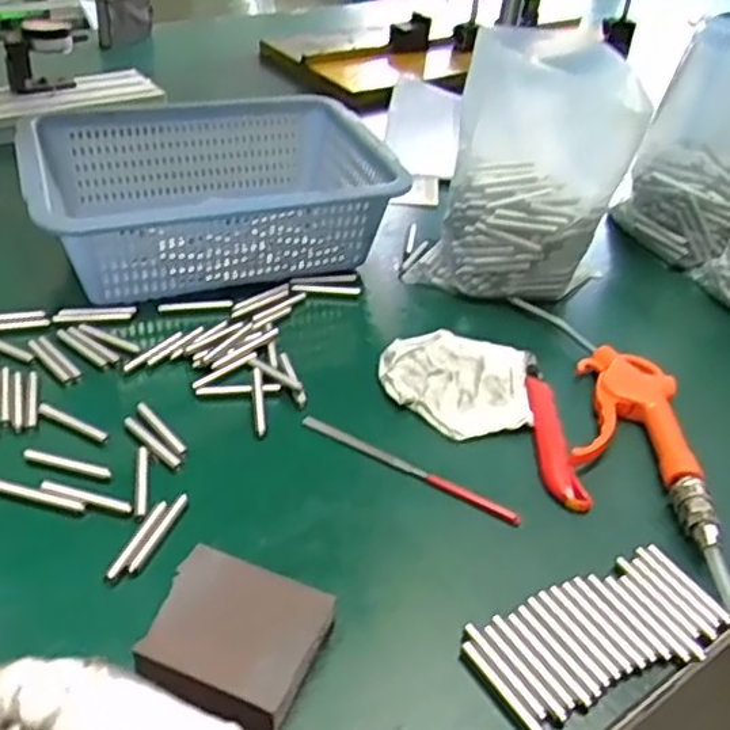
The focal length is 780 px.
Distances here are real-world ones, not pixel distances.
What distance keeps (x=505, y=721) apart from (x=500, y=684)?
1.7 centimetres

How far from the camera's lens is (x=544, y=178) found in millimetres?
675

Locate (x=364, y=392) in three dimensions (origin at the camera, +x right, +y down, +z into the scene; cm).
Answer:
(-0.1, 2.1, 58.1)

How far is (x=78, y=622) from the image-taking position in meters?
0.404

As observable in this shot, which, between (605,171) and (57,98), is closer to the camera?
(605,171)

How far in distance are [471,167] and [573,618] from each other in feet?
1.253

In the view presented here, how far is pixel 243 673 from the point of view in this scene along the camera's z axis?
0.358 meters

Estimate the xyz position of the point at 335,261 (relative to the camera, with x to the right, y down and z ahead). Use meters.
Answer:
(-0.026, -0.092, 0.691)

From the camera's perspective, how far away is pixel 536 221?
0.633 m

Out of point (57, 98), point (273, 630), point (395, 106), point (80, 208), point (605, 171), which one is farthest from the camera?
point (395, 106)

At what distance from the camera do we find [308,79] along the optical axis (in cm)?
116.3

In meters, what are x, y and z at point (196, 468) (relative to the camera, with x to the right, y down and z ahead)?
(-0.107, 0.066, 0.495)

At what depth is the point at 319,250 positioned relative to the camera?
0.682 meters

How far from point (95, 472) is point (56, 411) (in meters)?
0.070

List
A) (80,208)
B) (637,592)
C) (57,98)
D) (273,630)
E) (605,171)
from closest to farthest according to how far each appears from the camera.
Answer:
(273,630) → (637,592) → (605,171) → (80,208) → (57,98)

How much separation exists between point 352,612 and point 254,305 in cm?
30.4

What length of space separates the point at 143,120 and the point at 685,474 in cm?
58.5

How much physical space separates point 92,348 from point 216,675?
1.022 ft

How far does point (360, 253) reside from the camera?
69.7 centimetres

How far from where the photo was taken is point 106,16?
46.21 inches

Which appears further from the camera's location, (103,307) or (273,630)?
(103,307)

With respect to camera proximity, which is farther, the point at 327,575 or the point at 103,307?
the point at 103,307

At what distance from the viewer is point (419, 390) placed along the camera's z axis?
0.561 m
